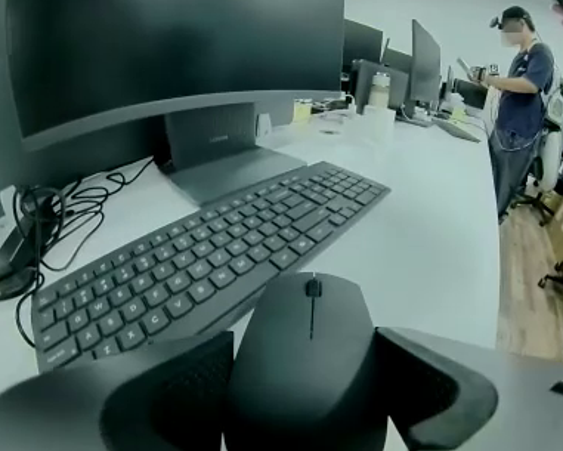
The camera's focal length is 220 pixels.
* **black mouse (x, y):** (302,382)
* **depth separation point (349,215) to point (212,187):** 65 millimetres
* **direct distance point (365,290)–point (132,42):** 349 millimetres
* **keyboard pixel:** (210,250)
